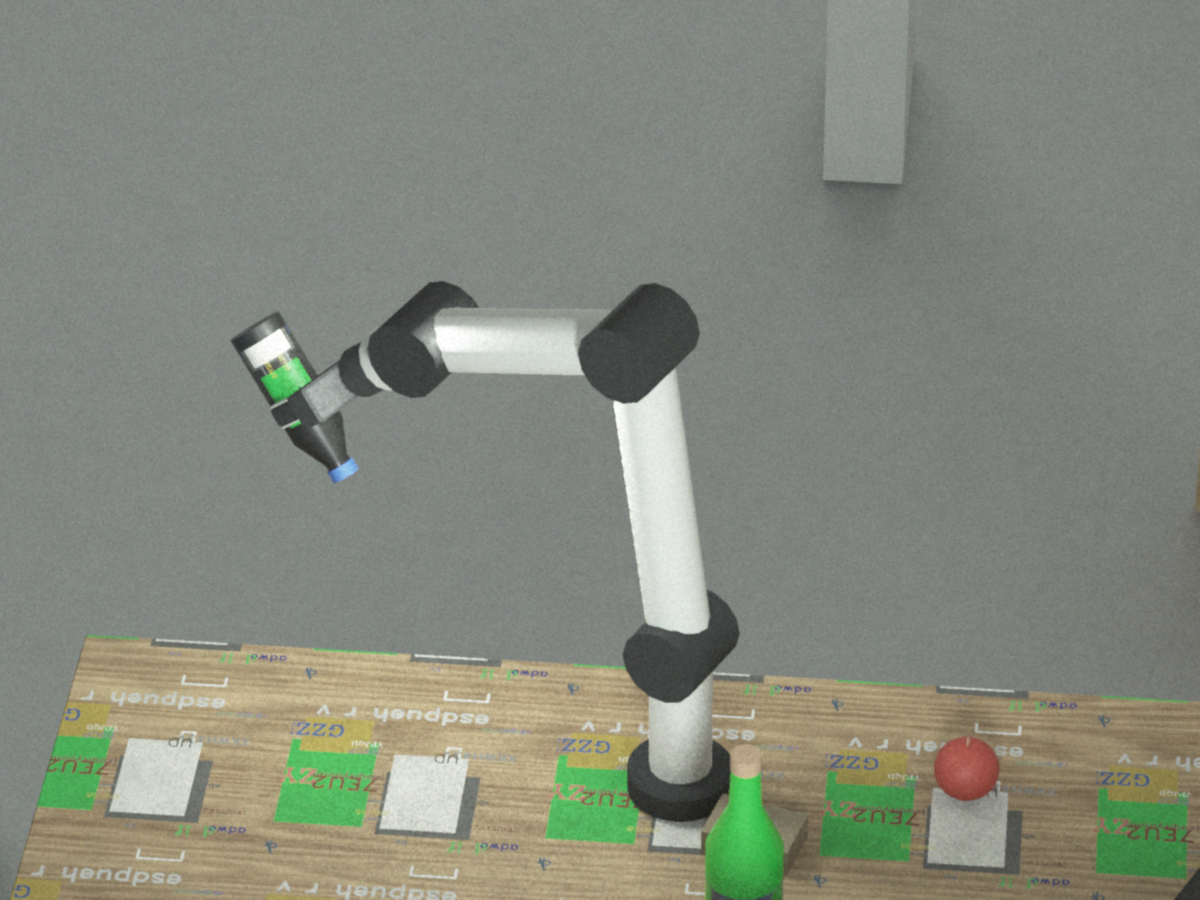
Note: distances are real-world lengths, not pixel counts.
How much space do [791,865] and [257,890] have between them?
543 mm

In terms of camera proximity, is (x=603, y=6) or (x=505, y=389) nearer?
(x=505, y=389)

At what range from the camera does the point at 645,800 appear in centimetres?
524.5

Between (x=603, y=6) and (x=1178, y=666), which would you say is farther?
(x=603, y=6)

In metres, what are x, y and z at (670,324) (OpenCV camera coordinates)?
(0.069, -0.122, 4.960)

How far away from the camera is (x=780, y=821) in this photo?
520.2 centimetres

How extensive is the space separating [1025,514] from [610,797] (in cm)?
155.4

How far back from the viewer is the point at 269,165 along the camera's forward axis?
7.381 m

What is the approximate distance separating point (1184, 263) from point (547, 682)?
201.4cm

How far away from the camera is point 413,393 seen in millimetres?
5124

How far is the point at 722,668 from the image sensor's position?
6.456 metres

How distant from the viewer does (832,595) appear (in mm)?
6574

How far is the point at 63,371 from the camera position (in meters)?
6.976

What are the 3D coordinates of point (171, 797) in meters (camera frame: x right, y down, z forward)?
(-0.444, 0.360, 5.285)

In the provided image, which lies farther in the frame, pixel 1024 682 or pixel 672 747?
pixel 1024 682

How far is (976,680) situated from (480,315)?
1545mm

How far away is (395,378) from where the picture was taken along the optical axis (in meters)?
5.127

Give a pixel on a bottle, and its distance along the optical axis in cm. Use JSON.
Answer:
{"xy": [284, 378], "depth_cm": 525.5}
